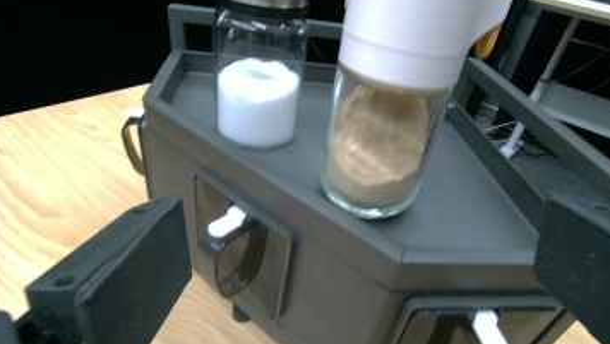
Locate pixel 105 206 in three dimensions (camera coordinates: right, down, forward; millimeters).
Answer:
(-164, 29, 315)

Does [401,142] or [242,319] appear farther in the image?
[242,319]

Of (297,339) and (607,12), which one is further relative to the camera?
(607,12)

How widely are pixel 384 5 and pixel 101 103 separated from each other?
41.2 cm

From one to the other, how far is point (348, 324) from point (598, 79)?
2065mm

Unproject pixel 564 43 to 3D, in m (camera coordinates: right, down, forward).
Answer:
(1.186, -0.588, 1.638)

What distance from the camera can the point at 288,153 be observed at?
0.245 metres

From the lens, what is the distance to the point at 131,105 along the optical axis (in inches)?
18.01

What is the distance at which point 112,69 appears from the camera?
2.776ft

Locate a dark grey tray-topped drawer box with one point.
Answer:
[442, 201]

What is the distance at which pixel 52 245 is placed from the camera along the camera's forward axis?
0.909 ft

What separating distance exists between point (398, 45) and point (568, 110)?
1.864m

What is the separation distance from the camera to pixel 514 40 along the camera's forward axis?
5.946 feet

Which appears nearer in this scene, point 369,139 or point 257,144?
point 369,139

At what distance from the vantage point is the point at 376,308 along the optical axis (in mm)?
147

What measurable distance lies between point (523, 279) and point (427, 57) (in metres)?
0.097

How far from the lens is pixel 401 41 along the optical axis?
0.470 feet

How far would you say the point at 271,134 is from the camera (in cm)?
23.6
